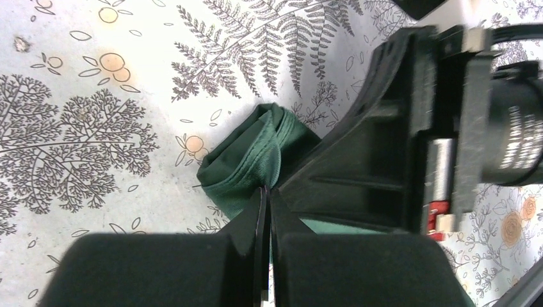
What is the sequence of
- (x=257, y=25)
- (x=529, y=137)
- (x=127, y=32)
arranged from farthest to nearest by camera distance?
(x=257, y=25) → (x=127, y=32) → (x=529, y=137)

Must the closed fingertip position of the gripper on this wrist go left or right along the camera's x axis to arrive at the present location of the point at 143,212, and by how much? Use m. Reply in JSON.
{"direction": "left", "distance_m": 0.070}

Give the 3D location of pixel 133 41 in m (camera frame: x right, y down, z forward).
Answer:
(-0.075, -0.062, 0.147)

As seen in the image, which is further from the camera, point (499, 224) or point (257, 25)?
point (499, 224)

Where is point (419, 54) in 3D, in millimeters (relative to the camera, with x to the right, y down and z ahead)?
(66, -46, 124)

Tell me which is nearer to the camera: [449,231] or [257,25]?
[449,231]

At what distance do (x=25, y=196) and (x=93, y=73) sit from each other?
6.7 cm

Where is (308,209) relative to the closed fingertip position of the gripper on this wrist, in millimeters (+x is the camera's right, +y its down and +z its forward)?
(22, 11, 4)

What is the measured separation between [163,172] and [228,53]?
0.081 metres

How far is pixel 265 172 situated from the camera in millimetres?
147

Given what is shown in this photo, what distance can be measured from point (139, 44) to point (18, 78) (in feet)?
0.186

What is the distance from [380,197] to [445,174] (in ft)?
0.110

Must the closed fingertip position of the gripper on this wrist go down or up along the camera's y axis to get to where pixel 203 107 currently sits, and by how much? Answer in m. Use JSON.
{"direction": "up", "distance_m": 0.048}

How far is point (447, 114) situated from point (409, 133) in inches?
0.76

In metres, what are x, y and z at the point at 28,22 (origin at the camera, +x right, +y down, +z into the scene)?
(-0.115, -0.063, 0.129)

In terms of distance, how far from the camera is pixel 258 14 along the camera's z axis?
0.175 m

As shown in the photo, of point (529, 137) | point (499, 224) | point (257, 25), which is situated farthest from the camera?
point (499, 224)

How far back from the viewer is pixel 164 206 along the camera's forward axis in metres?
0.156

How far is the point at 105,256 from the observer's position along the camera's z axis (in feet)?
0.106

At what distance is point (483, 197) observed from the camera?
0.921ft

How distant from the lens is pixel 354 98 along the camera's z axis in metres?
0.208

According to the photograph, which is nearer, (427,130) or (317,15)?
(427,130)

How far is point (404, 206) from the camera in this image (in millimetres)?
136

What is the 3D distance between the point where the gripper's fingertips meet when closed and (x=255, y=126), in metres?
0.037

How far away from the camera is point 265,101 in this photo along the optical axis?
0.179 m

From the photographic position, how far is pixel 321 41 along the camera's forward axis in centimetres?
19.5
